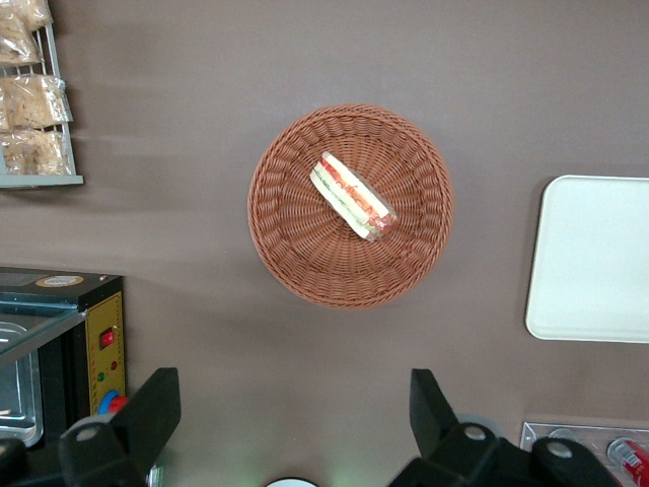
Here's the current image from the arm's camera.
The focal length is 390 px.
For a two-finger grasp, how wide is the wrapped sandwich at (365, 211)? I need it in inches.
About 2.1 in.
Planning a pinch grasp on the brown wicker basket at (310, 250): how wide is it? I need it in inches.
roughly 11.4 in
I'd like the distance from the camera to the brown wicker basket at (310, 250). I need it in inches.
Approximately 24.4 in.
